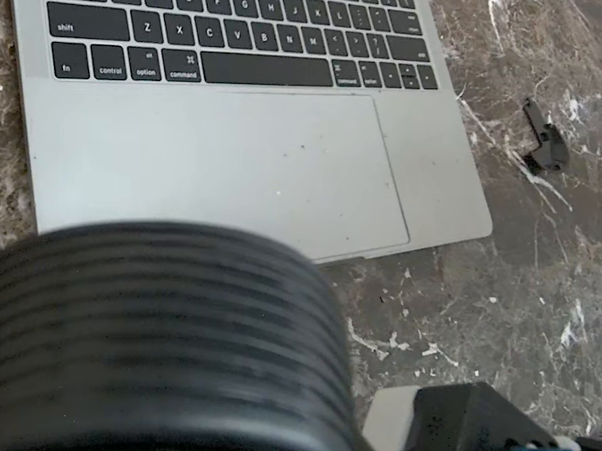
Prompt: Pixel column 380, row 194 or pixel column 197, row 76: which one is farther away from the camera?
Response: pixel column 380, row 194

Prompt: I'm trying to figure out how much farther back pixel column 422, row 32 is than pixel column 243, row 255. Any idea?
Response: 13.3in

Prompt: Please compare pixel column 446, row 333 and pixel column 527, row 323 and say which is nearer to the camera.
Response: pixel column 446, row 333

Prompt: What's the depth of pixel column 78, row 266 in this frame?
Response: 2.4in

Prompt: If you stretched a string from pixel column 422, row 32 straight to pixel column 78, row 266, how long would it be?
Response: 15.1in

Prompt: Measure the straight-line distance from pixel column 380, row 194 to pixel column 197, row 76.
Response: 5.2in

